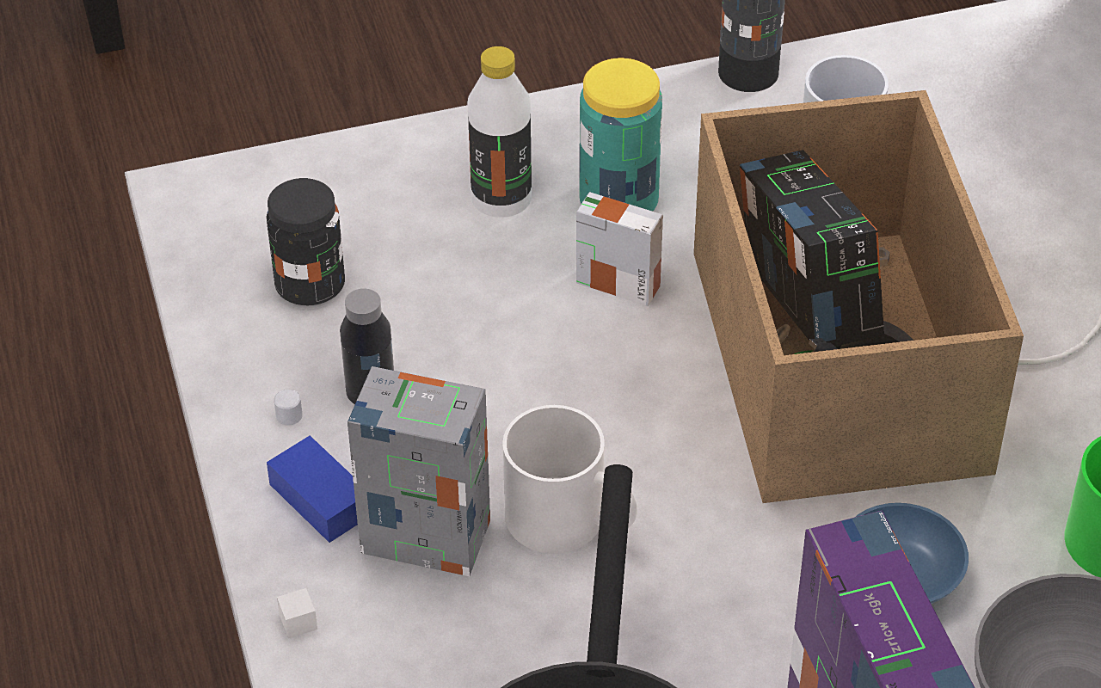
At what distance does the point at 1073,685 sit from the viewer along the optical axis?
185.4cm

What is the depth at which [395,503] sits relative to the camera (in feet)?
6.21

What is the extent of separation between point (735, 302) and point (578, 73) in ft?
6.00

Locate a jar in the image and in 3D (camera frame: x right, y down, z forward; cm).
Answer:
(621, 132), at (6.3, -18.8, 212.8)

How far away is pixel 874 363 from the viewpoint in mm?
1880

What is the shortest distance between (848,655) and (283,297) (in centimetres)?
76.0

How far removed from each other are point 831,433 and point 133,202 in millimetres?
722

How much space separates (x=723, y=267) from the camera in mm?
2042

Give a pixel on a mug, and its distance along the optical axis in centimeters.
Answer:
[559, 500], 190.3 centimeters

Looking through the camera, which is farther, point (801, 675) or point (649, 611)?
point (649, 611)

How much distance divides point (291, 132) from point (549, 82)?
41.5cm

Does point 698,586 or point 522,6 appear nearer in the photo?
point 698,586

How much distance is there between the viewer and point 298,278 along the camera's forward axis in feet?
6.94

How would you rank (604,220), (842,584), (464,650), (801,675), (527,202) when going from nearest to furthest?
(842,584) < (801,675) < (464,650) < (604,220) < (527,202)

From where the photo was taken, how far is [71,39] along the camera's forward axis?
3.85 m

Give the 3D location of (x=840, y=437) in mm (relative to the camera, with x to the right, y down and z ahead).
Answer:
(236, 76, 1940)

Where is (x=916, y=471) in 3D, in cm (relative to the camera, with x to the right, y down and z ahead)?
(30.5, 10.6, 198.7)

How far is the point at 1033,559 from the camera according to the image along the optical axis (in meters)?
1.95

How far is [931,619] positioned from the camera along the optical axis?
1552 mm
